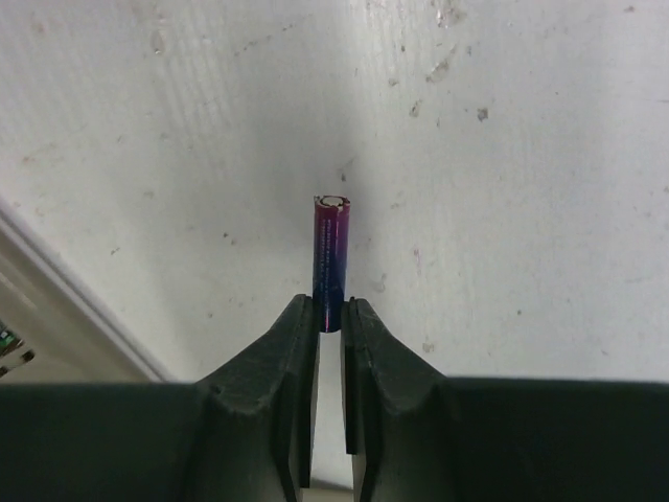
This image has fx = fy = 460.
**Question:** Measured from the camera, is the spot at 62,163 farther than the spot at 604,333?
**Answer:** No

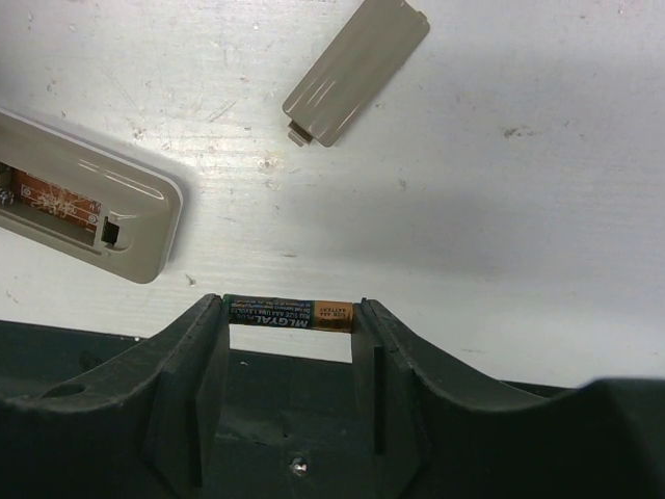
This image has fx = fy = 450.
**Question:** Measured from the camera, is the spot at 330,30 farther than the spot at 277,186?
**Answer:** No

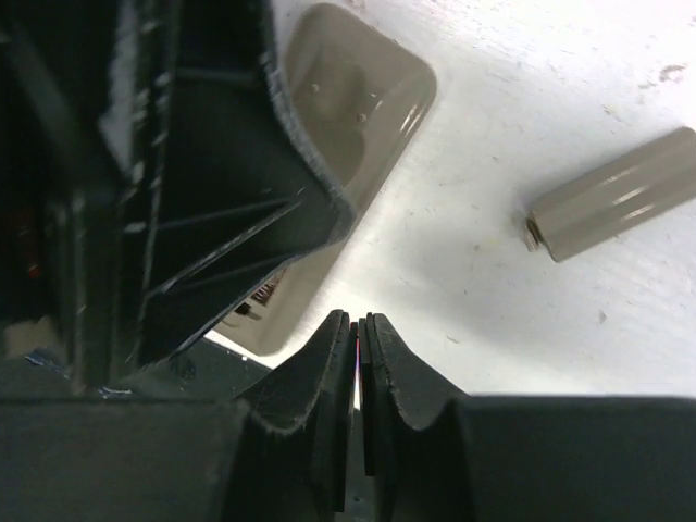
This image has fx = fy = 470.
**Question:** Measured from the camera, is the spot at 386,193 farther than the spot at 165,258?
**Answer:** Yes

